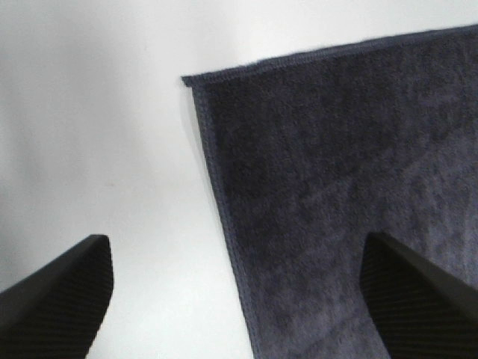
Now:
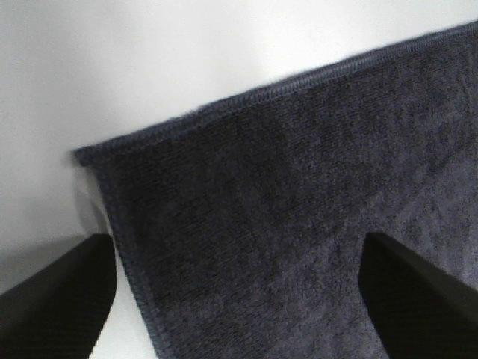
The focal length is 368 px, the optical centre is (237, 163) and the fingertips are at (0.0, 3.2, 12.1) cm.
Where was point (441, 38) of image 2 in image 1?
[440, 34]
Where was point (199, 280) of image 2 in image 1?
[253, 183]
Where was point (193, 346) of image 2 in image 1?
[248, 231]
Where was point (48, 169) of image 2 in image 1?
[166, 86]
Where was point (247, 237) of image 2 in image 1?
[288, 161]
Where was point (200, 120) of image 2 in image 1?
[258, 69]
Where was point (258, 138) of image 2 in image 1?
[297, 88]
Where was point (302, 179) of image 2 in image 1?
[328, 125]
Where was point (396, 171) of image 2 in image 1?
[403, 134]
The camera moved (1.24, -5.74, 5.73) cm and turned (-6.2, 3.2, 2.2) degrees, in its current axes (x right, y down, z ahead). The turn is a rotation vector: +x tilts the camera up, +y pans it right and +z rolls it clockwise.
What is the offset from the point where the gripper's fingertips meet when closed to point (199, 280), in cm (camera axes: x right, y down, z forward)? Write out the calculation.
Match in image 1: (253, 183)
Lens distortion: small
With the camera's turn undone = (253, 183) rotated by (6.2, -3.2, -2.2) degrees = (232, 143)
Shift in y = 143 − 280 = -137 px
Pixels from centre = 143 − 163 = -20 px
Depth = (focal length × move down − pixels from centre × move ahead) ÷ shift = (368 × (-5.74) − (-20) × 5.73) ÷ (-137) = (-2112.32 − (-114.6)) ÷ (-137) = -1997.72 ÷ (-137) = 14.6 cm
Right of the camera = (x − centre x) × depth ÷ focal length = (199 − 237) × 14.6 ÷ 368 = -1.5 cm
Down from the camera = (y − centre y) × depth ÷ focal length = (280 − 163) × 14.6 ÷ 368 = 4.6 cm
From the fingertips = (right, down, depth) − fingertips = (-1.5, 4.6, 14.6) − (0.0, 3.2, 12.1) = (-1.5, 1.4, 2.5) cm
Between the fingers? no
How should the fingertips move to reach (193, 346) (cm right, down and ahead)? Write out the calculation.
Match in image 1: (248, 231)
Lens distortion: small
With the camera's turn undone = (248, 231) rotated by (6.2, -3.2, -2.2) degrees = (229, 190)
Shift in y = 190 − 346 = -156 px
Pixels from centre = 190 − 163 = 27 px
Depth = (focal length × move down − pixels from centre × move ahead) ÷ shift = (368 × (-5.74) − 27 × 5.73) ÷ (-156) = (-2112.32 − 154.71) ÷ (-156) = -2267.03 ÷ (-156) = 14.5 cm
Right of the camera = (x − centre x) × depth ÷ focal length = (193 − 237) × 14.5 ÷ 368 = -1.7 cm
Down from the camera = (y − centre y) × depth ÷ focal length = (346 − 163) × 14.5 ÷ 368 = 7.2 cm
From the fingertips = (right, down, depth) − fingertips = (-1.7, 7.2, 14.5) − (0.0, 3.2, 12.1) = (-1.7, 4.0, 2.4) cm
Between the fingers? no
